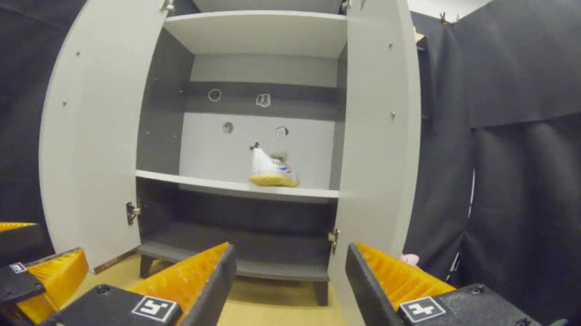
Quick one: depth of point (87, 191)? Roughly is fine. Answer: It's 13 inches away.
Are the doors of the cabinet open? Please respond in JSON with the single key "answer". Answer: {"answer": "yes"}
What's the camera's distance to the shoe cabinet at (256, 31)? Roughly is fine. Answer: I'd estimate 22 inches.
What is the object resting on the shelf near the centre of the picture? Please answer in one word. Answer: Shoe
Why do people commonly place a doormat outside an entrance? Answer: A doormat allows people to wipe dirt and moisture from their footwear before they enter.
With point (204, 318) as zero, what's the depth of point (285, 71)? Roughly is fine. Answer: The gap is 26 inches.
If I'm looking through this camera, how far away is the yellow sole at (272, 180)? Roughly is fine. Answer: It's roughly 18 inches from the lens.
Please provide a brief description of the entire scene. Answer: An open cabinet with white doors and a grey and white interior stands in front of the camera, with an item resting on one of its shelves. Dark fabric hangs on either side of the cabinet. Black and orange gripper parts are visible along the bottom of the picture.
